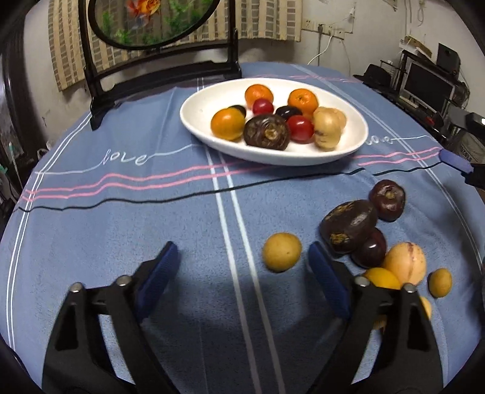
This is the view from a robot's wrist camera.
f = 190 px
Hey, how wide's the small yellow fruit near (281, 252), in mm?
~25 mm.
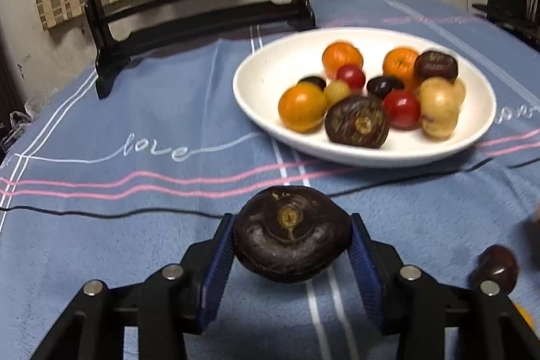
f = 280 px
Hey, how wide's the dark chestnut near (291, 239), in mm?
~44 mm.
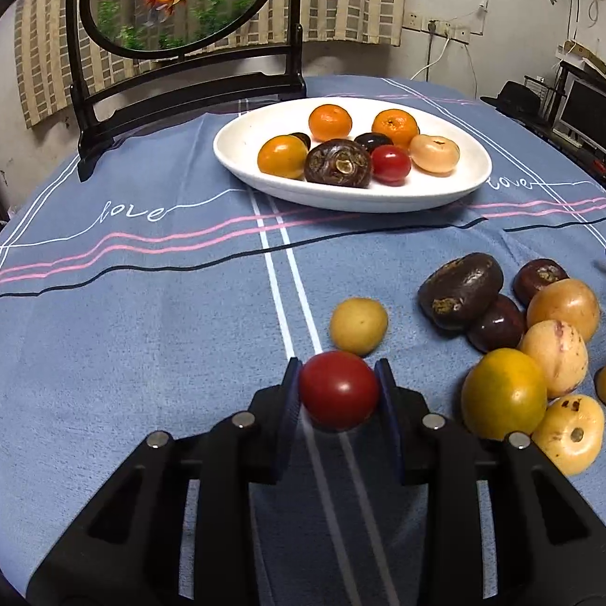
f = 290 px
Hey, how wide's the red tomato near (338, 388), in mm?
~28 mm.
